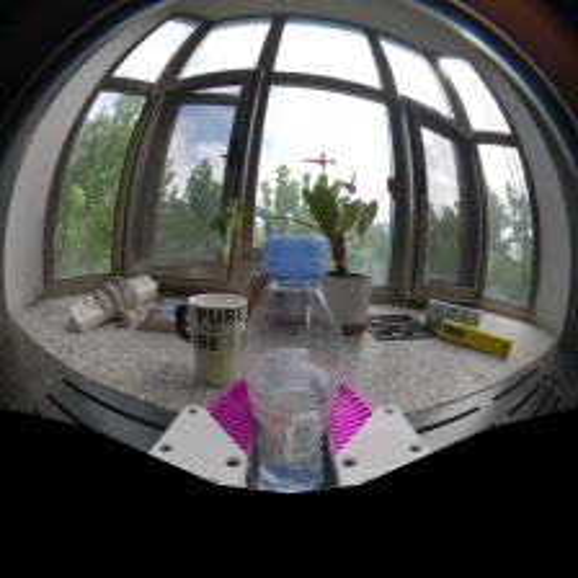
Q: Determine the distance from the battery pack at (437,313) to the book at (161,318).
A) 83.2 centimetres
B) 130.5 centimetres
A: A)
